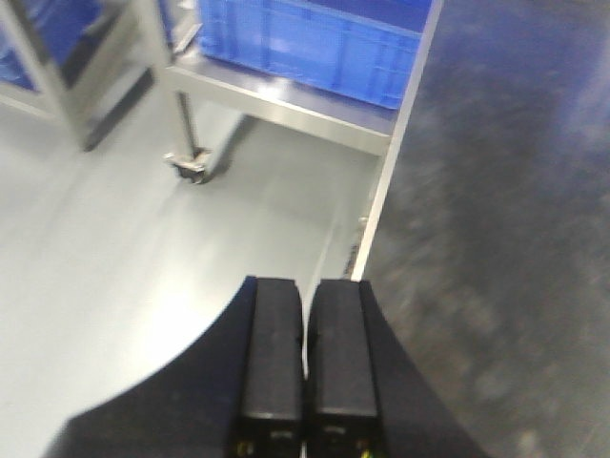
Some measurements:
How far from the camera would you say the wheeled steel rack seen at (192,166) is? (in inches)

about 45.7 inches

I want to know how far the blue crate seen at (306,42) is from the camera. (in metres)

about 0.830 metres

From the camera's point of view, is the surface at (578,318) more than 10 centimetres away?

yep

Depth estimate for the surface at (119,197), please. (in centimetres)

about 121.6 centimetres

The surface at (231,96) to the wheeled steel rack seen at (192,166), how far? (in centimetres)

about 31.4 centimetres

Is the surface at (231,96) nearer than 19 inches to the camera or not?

nope

